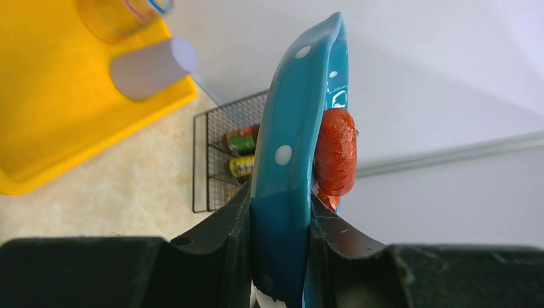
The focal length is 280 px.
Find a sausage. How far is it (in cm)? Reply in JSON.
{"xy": [335, 155], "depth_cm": 13.8}
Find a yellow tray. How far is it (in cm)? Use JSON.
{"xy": [67, 115], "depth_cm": 38.9}
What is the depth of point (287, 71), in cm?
11.2
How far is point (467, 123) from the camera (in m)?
0.828
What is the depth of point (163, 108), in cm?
48.2
